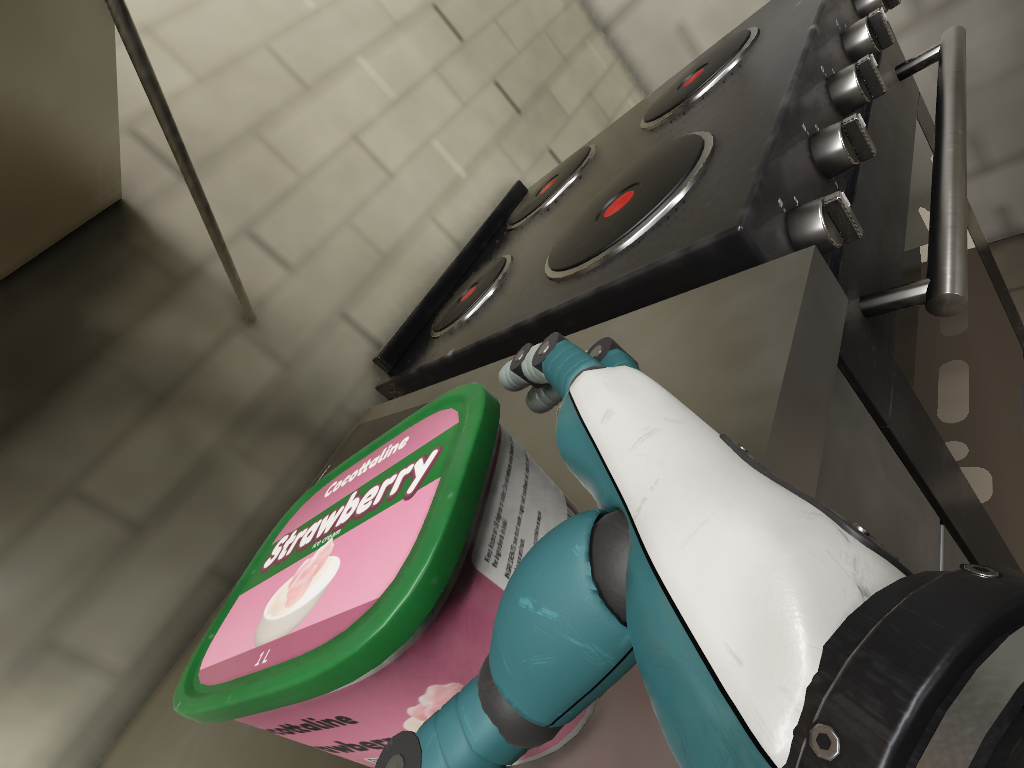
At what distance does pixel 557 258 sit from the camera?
0.507 m

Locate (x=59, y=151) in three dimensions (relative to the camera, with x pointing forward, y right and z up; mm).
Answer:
(456, -410, 211)

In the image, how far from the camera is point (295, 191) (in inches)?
29.66

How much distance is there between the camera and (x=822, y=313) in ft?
0.824

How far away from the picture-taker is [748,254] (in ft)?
1.036

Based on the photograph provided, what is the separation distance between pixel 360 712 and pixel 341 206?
0.773 meters

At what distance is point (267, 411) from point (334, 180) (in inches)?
14.92

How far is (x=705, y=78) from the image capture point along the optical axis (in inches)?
22.60

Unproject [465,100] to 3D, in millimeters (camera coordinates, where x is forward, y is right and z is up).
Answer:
(986, -91, 555)

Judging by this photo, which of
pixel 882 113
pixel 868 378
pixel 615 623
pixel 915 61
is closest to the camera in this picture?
pixel 615 623

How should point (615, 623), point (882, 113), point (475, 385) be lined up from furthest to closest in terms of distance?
point (882, 113) → point (475, 385) → point (615, 623)

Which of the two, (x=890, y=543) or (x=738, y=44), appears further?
(x=738, y=44)

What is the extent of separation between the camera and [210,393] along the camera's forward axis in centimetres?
64.3

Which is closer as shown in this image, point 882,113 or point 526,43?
point 882,113

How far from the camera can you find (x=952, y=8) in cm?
99.9

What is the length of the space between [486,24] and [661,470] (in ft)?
4.055

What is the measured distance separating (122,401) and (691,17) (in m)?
1.398

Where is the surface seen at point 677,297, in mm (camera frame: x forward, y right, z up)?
(325, 107, 56)

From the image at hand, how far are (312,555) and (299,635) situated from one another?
0.046 m

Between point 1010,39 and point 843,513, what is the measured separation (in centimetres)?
132.7

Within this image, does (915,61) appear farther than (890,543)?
Yes

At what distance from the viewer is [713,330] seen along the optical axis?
10.76 inches

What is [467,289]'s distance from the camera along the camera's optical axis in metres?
0.731
